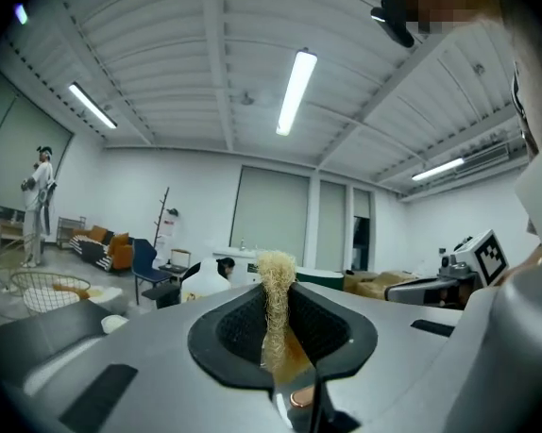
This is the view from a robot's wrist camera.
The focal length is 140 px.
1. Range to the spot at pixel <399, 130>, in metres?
1.633 metres.
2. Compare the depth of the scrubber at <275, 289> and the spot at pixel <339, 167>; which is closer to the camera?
The scrubber at <275, 289>.
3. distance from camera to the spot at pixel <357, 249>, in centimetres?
334.4 centimetres.
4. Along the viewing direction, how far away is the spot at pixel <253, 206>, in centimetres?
299.8 centimetres.
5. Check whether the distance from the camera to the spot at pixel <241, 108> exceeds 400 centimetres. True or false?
False.
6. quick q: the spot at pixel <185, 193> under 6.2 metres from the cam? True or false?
True.
